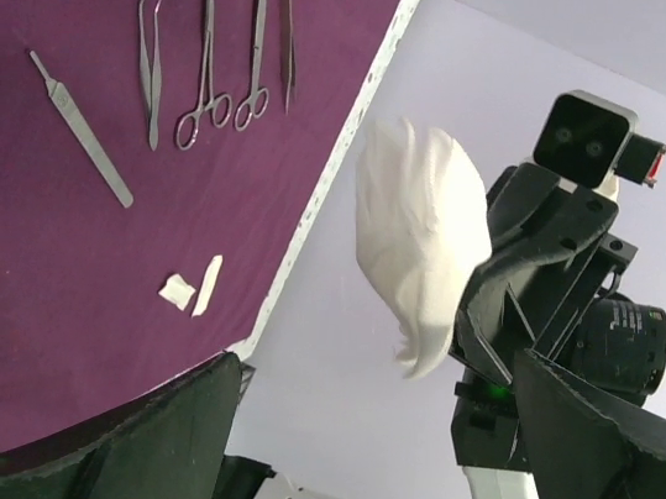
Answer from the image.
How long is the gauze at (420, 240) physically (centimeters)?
About 7.2 centimeters.

